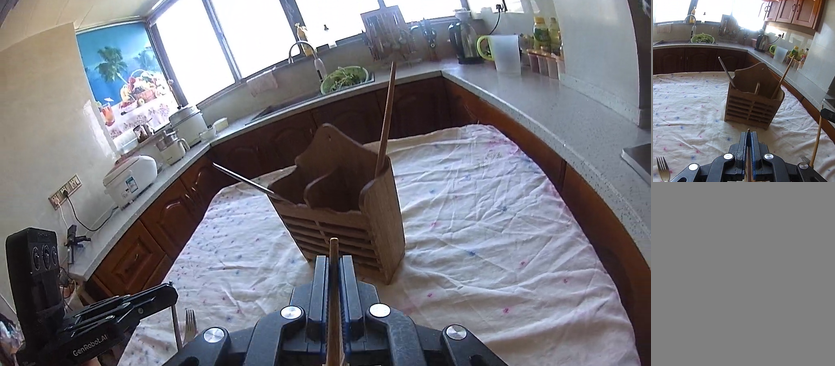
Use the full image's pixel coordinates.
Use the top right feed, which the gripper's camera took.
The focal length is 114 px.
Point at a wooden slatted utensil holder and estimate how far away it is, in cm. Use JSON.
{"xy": [754, 106], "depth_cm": 31.1}
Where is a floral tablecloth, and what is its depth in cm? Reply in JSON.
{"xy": [670, 114], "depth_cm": 29.8}
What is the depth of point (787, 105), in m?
0.516
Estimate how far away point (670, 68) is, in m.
1.003
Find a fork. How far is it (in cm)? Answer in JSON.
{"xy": [663, 169], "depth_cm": 16.8}
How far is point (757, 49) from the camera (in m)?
1.317
